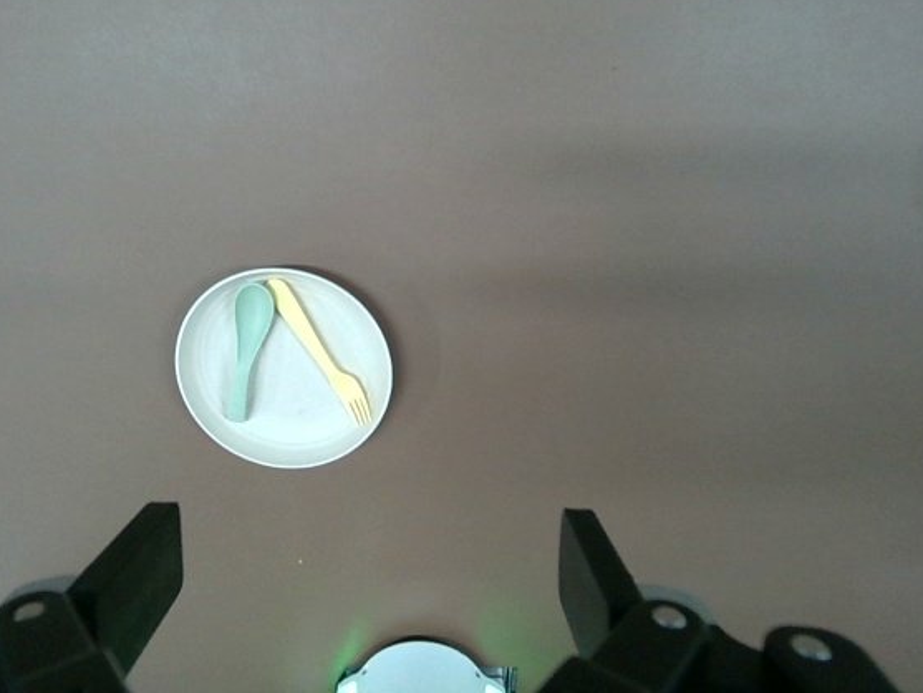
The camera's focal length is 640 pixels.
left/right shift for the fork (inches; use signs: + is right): -2.0
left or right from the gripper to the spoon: left
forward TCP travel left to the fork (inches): 17.1
